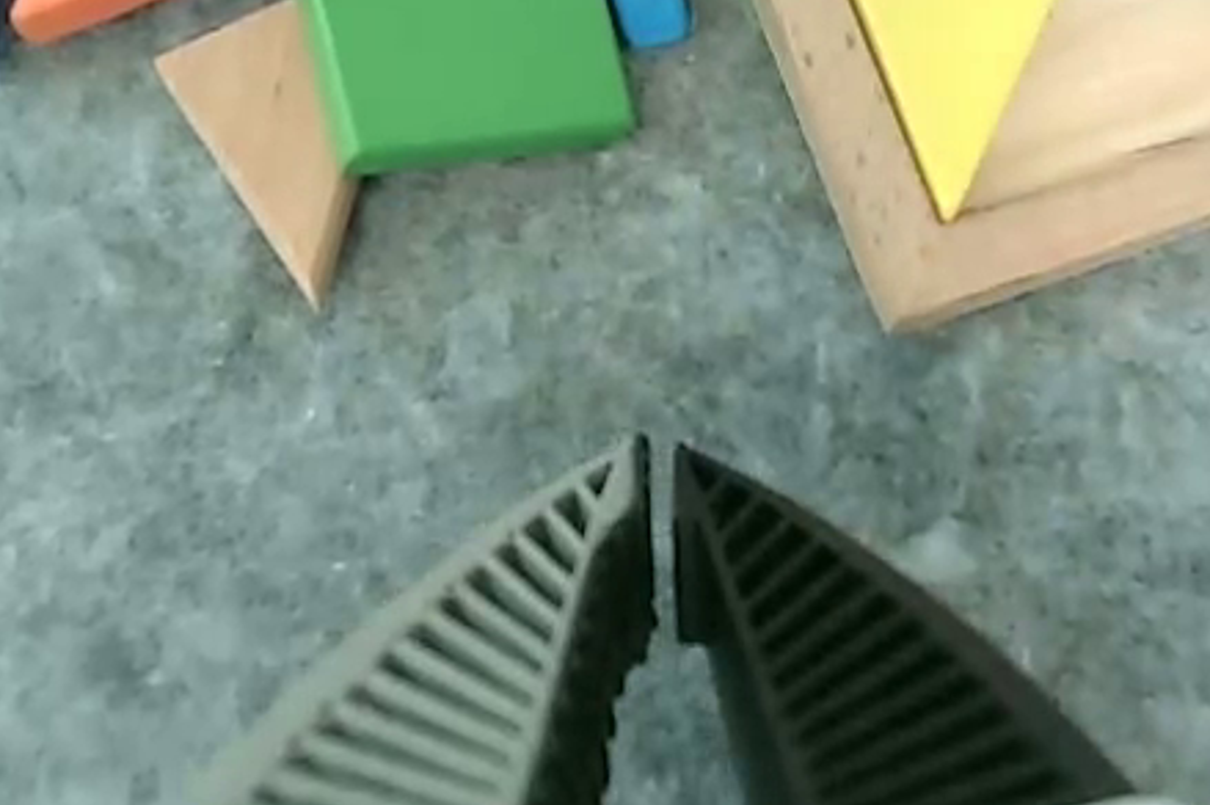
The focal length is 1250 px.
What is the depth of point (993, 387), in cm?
15.4
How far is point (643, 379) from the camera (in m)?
0.150
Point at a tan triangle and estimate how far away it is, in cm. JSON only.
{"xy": [238, 81], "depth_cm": 14.7}
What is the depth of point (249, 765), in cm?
8.3
